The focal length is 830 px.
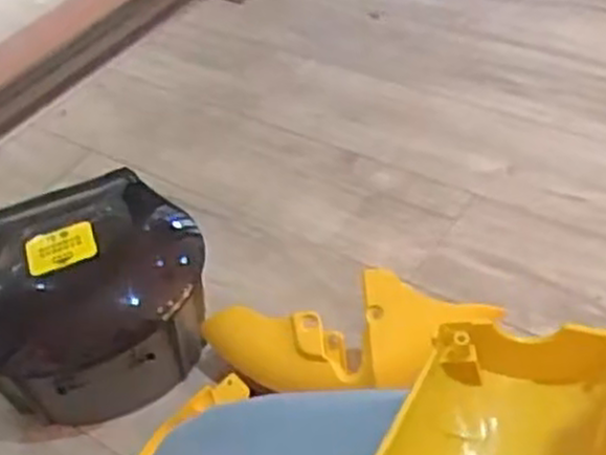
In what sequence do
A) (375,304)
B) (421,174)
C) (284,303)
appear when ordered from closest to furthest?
(375,304)
(284,303)
(421,174)

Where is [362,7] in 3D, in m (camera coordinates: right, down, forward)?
(0.117, -0.428, 1.631)

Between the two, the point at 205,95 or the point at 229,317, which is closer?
the point at 229,317

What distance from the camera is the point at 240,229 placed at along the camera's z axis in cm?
121.0

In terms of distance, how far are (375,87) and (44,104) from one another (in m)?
0.584

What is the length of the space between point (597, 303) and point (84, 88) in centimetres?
93.6

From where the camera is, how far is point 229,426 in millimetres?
399

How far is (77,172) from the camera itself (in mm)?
1321

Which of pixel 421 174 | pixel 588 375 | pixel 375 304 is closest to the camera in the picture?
pixel 588 375

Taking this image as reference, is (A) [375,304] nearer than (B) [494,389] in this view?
No

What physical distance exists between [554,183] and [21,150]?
2.686ft

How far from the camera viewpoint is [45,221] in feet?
3.478

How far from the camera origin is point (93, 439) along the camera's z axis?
3.174ft

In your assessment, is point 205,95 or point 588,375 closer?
point 588,375

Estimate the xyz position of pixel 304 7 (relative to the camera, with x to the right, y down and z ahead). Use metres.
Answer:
(0.002, -0.426, 1.620)

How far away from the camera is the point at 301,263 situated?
115.9 cm

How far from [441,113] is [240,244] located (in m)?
0.421

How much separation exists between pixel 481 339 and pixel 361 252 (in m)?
0.793

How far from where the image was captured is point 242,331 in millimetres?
939

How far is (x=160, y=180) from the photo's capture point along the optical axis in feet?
4.193

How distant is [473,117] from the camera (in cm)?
134.8

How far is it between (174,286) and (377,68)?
0.642 metres

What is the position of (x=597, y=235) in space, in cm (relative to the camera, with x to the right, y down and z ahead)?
(40.1, 1.1, 113.9)
